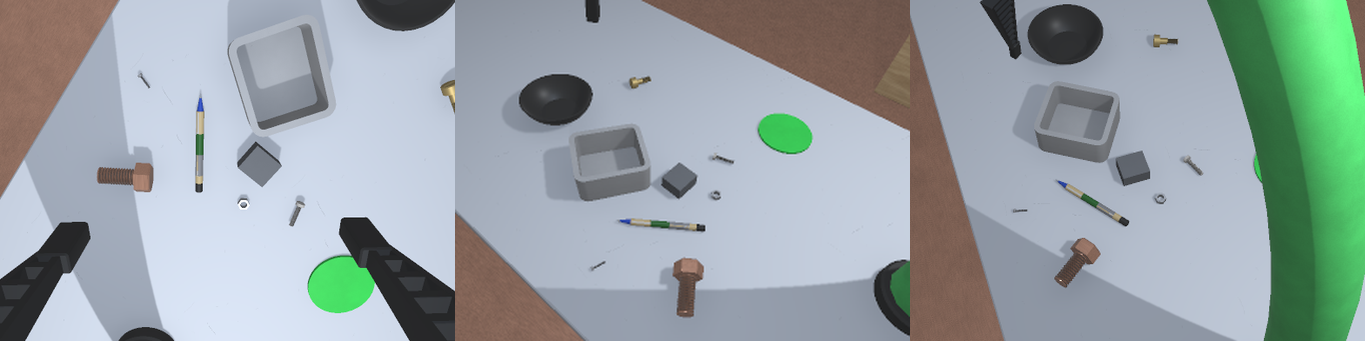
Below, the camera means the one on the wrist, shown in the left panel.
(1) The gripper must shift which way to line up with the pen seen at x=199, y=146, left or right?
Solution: left
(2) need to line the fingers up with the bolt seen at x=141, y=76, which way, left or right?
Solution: left
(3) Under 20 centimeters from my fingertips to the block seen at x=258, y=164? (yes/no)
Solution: no
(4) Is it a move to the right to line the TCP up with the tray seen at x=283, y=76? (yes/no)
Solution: yes
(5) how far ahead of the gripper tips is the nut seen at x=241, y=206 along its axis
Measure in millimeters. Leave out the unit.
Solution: 286
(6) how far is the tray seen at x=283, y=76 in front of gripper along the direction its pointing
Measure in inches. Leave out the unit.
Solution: 11.7
